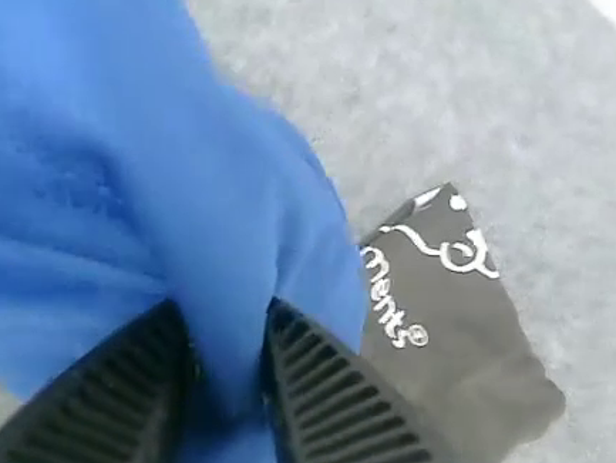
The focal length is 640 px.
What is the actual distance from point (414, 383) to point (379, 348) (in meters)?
0.033

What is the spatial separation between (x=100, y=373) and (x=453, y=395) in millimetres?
302

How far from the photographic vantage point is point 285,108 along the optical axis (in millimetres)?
356

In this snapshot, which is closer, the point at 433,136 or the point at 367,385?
the point at 367,385

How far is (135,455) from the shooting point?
89mm

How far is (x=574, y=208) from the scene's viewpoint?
19.12 inches

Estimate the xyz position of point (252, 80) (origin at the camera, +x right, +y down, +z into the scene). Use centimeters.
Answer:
(-3.0, -8.3, 34.6)

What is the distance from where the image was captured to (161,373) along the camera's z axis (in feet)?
0.351

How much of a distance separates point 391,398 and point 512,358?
31.8cm

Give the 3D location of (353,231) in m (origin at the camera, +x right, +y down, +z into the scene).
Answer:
(0.026, 0.000, 0.368)

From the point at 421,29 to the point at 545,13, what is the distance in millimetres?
139

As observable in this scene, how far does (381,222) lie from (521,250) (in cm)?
12.1

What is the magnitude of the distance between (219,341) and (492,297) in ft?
0.991

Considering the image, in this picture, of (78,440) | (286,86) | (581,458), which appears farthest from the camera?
(581,458)

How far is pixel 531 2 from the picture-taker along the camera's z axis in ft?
1.629

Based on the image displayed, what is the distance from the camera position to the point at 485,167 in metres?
0.440

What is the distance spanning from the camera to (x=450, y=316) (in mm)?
384

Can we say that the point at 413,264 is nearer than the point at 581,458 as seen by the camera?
Yes

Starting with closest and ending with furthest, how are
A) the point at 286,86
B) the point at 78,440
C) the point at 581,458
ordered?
the point at 78,440 < the point at 286,86 < the point at 581,458

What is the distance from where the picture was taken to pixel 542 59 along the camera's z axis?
49.3 centimetres

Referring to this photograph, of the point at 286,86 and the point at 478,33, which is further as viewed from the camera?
the point at 478,33

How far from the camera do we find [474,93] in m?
0.444

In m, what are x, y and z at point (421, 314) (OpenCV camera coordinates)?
(0.065, 0.047, 0.374)
